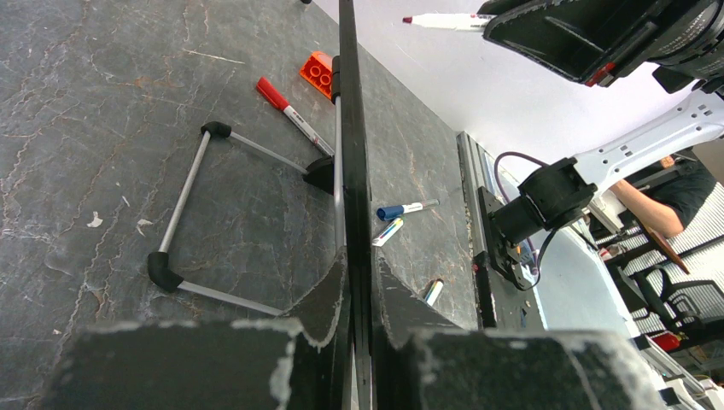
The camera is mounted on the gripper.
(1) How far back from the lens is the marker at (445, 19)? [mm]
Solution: Maybe 224 mm.
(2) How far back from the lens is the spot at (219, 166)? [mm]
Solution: Maybe 296 mm.
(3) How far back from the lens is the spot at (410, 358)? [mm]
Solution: Maybe 33 mm.
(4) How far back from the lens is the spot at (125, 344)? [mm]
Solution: Maybe 33 mm.
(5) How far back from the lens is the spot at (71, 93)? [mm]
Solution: Maybe 245 mm.
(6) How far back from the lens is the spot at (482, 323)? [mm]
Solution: Maybe 431 mm.
